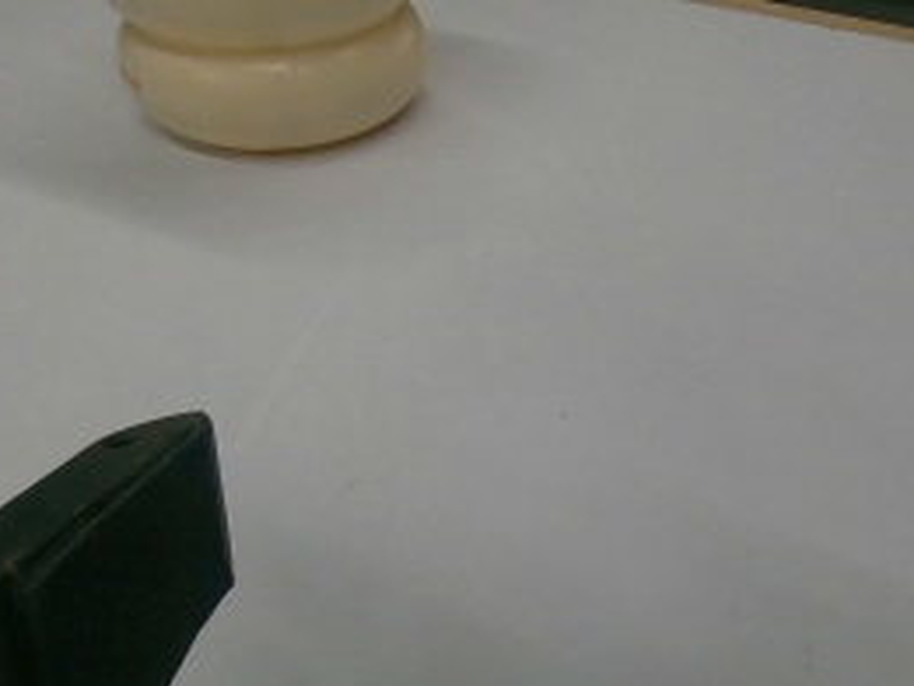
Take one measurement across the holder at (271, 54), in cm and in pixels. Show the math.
Physical size ≈ 9.0 cm
Edge pixels: (127, 77), (418, 77)
Size in pixels = 418 − 127 = 291 px
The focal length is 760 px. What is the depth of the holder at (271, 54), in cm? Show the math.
Distance from the camera = focal length × physical size ÷ size in pixels = 760 × 9.0 ÷ 291 = 23.5 cm
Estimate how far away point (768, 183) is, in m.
0.246
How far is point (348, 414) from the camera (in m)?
0.169
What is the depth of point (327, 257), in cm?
21.0
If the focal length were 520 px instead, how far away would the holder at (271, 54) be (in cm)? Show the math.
Distance from the camera = focal length × physical size ÷ size in pixels = 520 × 9.0 ÷ 291 = 16.1 cm
